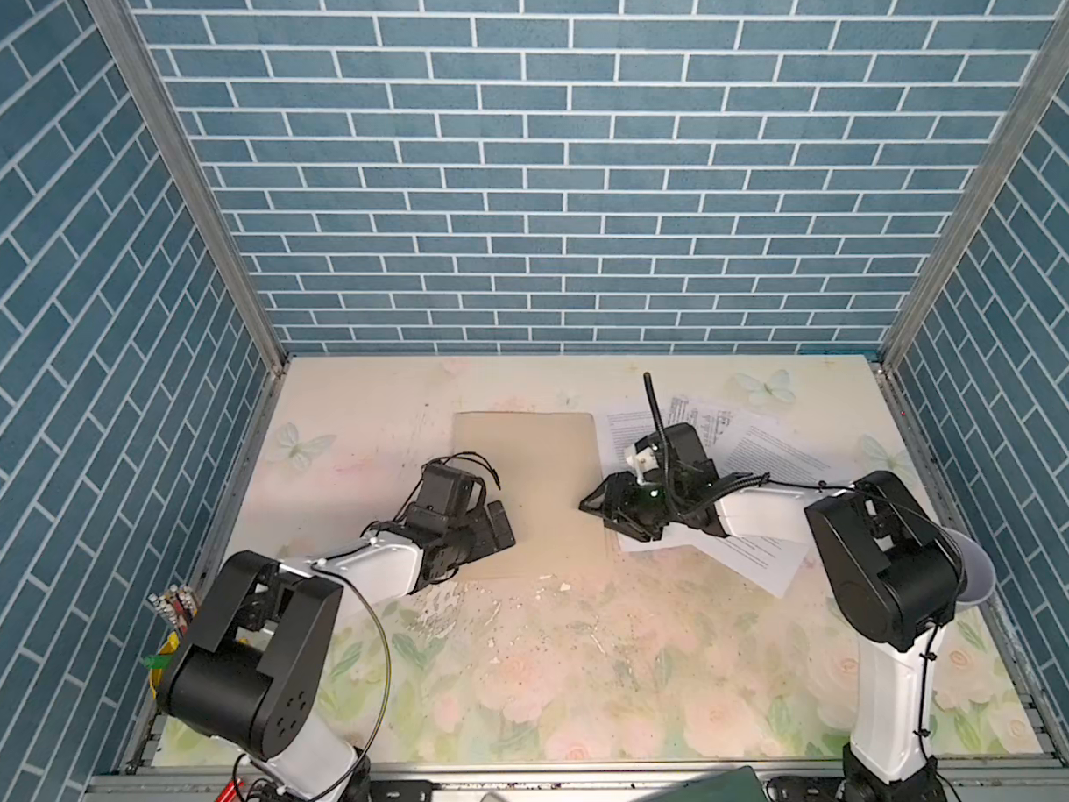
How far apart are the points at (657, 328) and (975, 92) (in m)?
0.591
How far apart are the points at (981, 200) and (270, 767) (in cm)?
120.0
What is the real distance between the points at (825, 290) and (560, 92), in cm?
59.5
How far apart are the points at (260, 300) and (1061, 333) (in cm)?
125.7
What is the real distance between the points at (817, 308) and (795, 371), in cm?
12.5
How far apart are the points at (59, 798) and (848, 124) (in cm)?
131.9
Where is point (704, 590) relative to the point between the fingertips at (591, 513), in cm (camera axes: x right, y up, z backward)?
16.3, -10.5, 4.7
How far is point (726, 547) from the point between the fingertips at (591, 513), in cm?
21.1
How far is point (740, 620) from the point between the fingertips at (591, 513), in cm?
26.1
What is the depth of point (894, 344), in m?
1.240
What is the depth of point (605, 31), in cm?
83.3
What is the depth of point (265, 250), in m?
1.098
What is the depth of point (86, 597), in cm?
76.2
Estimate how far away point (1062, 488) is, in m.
0.853
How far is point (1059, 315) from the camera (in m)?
0.859
